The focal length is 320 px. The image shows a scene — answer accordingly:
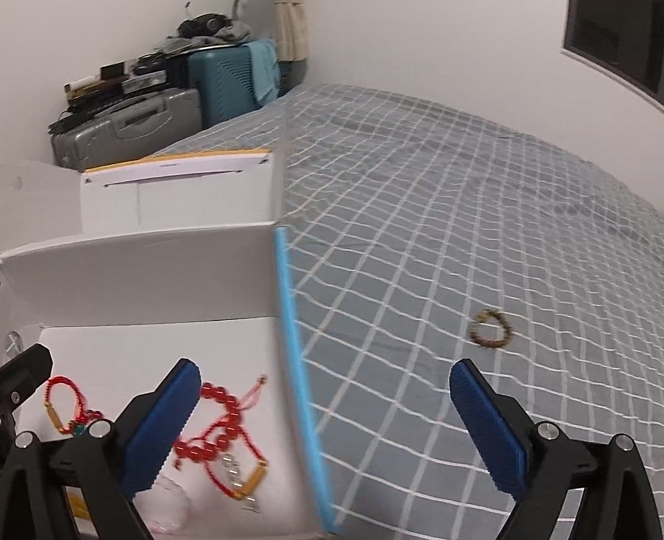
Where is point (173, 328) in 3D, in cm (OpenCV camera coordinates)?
(-17.4, 6.3, 31.3)

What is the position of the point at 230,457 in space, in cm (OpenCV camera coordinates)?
(-8.5, 15.7, 22.1)

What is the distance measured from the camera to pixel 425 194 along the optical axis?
0.621m

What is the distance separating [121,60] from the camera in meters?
0.694

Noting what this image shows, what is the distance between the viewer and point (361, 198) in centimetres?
57.7

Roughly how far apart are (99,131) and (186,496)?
2.623ft

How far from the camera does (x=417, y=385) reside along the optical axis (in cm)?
29.1

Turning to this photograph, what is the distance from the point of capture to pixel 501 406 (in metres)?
0.077

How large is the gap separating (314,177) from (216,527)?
60.6 cm

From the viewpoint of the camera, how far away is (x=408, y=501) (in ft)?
0.677

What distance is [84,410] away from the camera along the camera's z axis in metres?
0.222

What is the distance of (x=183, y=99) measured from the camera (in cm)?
77.0

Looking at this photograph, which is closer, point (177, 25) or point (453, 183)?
point (453, 183)

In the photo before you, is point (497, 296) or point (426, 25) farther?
point (426, 25)

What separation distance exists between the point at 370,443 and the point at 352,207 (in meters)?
0.399

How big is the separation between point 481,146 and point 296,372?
3.028ft

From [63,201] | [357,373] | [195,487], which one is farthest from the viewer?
[63,201]

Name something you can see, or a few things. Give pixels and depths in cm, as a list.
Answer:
- bed [473, 250]: 48.3 cm
